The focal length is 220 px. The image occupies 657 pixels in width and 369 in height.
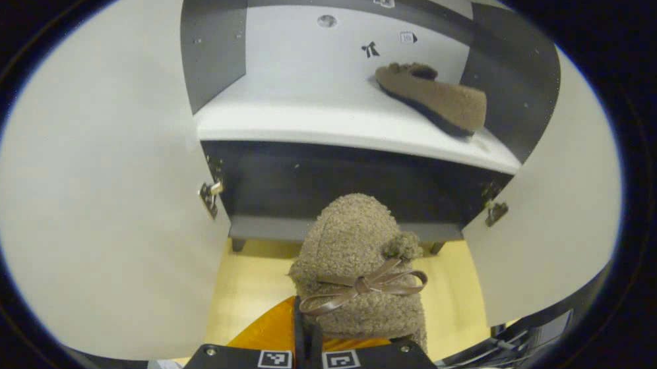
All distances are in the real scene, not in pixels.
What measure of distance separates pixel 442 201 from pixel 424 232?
12.5 centimetres

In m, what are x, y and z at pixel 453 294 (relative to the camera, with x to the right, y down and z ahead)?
(0.340, 0.311, 0.405)

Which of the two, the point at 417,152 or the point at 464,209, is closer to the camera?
the point at 417,152

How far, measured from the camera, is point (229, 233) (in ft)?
1.133

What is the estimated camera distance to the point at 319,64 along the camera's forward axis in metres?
0.377

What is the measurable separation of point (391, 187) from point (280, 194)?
25.6cm

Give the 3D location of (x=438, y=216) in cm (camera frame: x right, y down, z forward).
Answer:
(26.1, 8.0, 44.3)

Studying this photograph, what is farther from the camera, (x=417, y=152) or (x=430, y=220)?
(x=430, y=220)

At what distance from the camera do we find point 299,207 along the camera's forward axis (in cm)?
41.3

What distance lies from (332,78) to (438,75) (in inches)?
10.73

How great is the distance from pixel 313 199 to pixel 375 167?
7.50 inches

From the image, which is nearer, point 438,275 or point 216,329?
point 216,329

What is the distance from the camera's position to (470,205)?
1.326 ft

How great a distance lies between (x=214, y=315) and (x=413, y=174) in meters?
0.610

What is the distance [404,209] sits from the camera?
447 mm

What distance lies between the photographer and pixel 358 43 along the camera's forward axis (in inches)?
13.52

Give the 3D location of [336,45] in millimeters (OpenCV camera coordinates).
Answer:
(29, -326, 347)

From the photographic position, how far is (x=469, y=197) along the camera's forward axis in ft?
1.344

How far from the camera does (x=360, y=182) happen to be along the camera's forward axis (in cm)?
48.1

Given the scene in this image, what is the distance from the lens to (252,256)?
42.8 centimetres

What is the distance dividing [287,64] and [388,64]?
0.719ft
